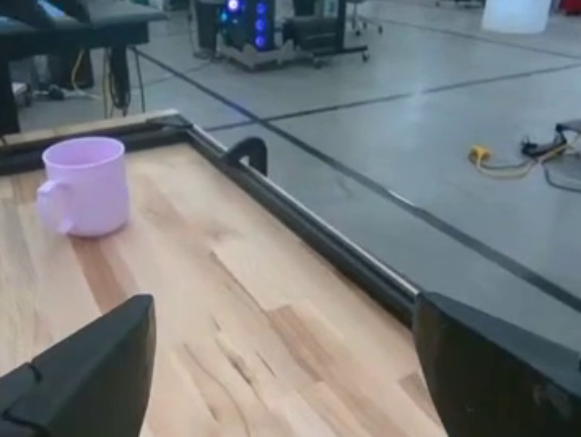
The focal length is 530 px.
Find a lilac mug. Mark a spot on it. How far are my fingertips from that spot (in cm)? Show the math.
Where the fingertips would meet: pixel (285, 310), depth ≈ 10.9 cm
Lilac mug: pixel (82, 193), depth ≈ 54.7 cm
Forward = object depth - fingertip depth = 54.7 - 10.9 = 43.8 cm
Right of the fingertips ≈ -16.8 cm
Down from the fingertips ≈ -4.6 cm
Straight-line distance = √(forward² + right² + down²) = √(43.8² + (-16.8)² + (-4.6)²) = 47.1 cm
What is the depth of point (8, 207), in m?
0.657
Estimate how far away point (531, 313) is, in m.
1.788
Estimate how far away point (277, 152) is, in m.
3.048
